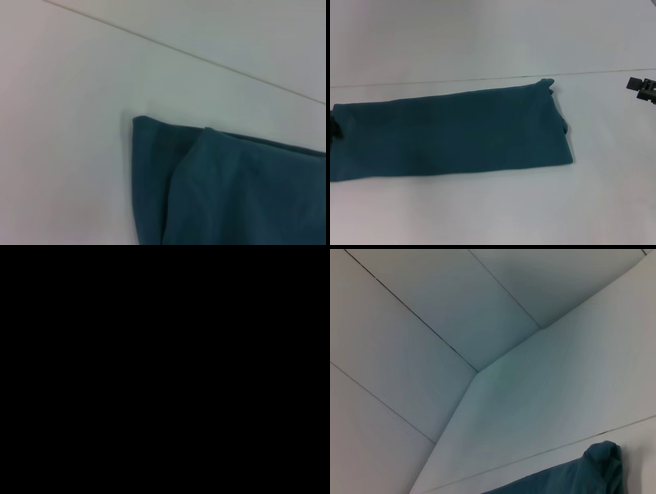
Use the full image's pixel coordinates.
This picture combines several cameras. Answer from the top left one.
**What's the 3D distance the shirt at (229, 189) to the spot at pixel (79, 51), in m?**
0.174 m

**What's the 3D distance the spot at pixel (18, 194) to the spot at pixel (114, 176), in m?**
0.065 m

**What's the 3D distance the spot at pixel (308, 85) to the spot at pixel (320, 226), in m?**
0.154 m

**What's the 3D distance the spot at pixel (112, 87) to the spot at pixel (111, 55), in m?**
0.034 m

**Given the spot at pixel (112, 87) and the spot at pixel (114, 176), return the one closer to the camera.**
the spot at pixel (114, 176)

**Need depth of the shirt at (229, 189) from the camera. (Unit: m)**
0.256 m

